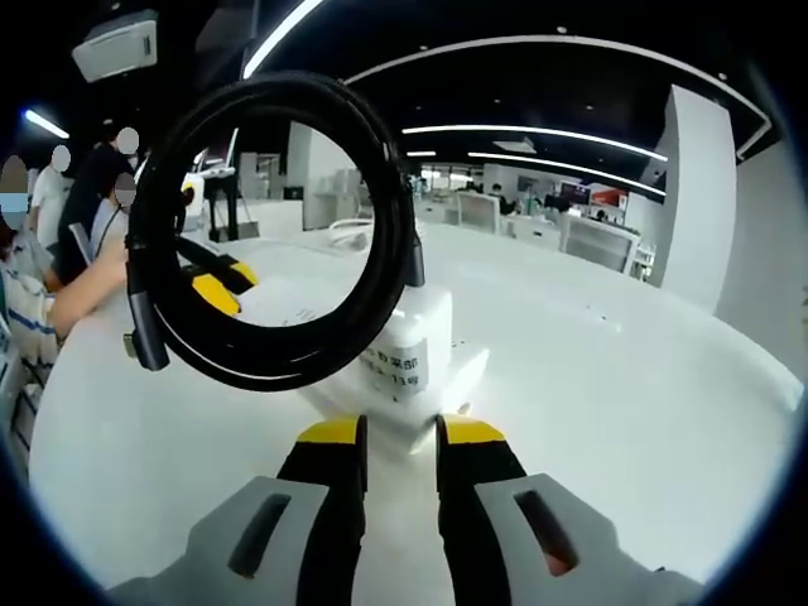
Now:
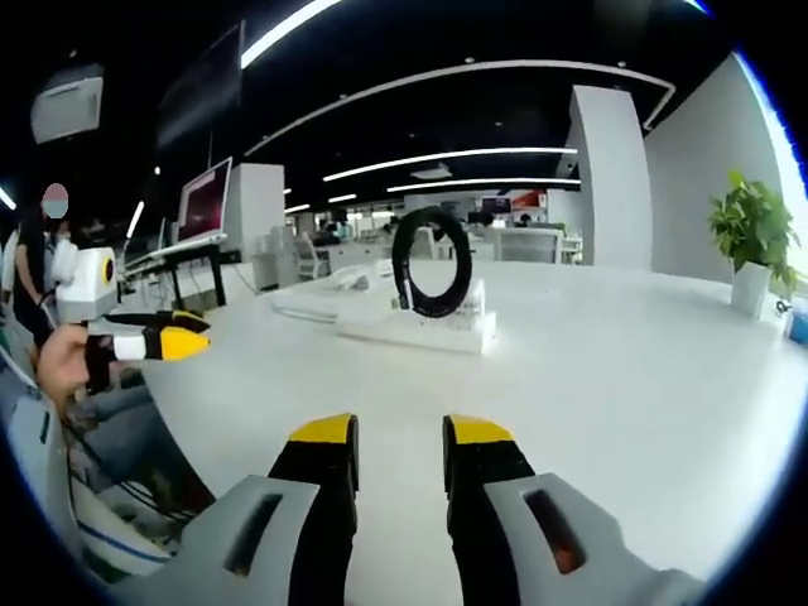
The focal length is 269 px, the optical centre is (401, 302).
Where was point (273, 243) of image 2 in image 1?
[337, 185]
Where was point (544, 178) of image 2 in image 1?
[629, 180]
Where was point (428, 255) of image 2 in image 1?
[492, 228]
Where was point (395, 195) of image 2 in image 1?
[476, 160]
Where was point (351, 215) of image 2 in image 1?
[428, 172]
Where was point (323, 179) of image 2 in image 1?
[402, 131]
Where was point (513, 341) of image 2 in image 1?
hidden
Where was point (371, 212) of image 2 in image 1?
[449, 173]
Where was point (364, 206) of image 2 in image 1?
[442, 166]
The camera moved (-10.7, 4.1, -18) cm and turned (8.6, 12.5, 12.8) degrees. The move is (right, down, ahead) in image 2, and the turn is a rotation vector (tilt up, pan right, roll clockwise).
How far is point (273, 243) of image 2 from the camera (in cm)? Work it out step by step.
In image 1: (337, 185)
Lens distortion: too large to triangulate
Estimated depth ≈ 414.8 cm
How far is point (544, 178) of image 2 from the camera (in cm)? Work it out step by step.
In image 1: (629, 180)
Lens distortion: too large to triangulate
Estimated depth ≈ 434.0 cm
